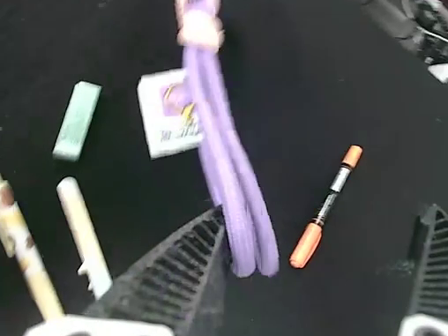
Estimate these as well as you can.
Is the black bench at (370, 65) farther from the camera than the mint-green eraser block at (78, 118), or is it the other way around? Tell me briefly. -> The black bench.
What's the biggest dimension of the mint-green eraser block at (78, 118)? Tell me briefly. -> Best guess, 6 centimeters.
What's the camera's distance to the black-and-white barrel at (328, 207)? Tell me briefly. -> Estimated at 36 centimeters.
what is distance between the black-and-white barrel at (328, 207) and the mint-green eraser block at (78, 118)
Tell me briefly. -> Looks like 22 centimeters.
